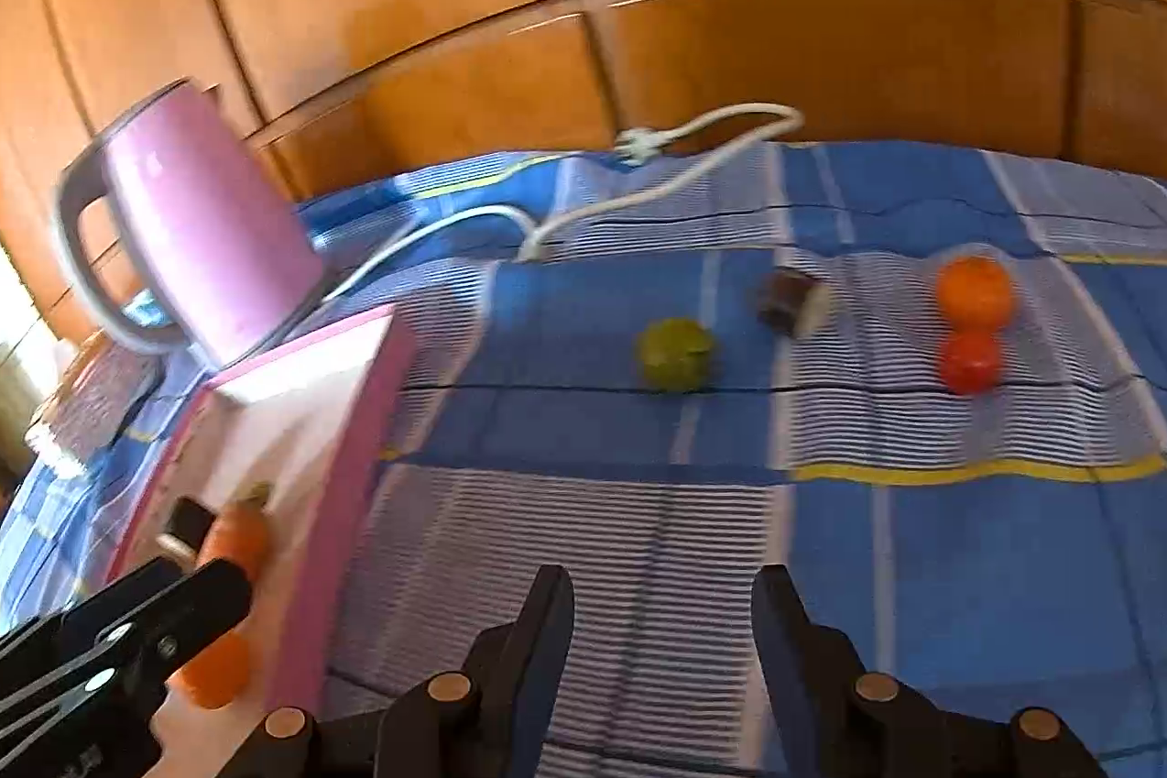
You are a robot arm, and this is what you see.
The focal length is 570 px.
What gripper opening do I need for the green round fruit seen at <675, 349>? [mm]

Around 32 millimeters.

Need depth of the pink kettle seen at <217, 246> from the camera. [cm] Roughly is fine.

Around 30 centimeters.

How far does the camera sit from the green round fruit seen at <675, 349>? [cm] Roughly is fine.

Around 23 centimeters.

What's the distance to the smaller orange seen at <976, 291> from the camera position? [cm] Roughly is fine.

Around 22 centimeters.

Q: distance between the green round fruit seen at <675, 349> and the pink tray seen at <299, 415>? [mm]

Around 234 millimeters.

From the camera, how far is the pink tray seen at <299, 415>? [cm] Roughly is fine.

Around 29 centimeters.

